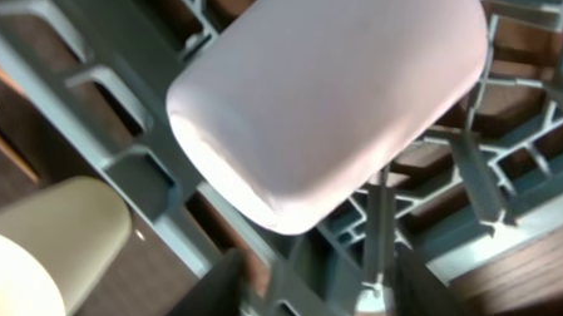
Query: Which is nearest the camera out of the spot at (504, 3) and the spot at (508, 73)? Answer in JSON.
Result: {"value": "spot at (504, 3)"}
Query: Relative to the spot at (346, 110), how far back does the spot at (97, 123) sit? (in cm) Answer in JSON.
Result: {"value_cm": 6.5}
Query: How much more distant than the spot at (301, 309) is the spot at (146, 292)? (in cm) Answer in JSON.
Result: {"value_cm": 12.8}
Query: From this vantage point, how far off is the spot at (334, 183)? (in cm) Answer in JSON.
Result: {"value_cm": 10.5}
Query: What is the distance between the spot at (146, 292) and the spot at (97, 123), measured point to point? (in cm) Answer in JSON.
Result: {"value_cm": 20.3}
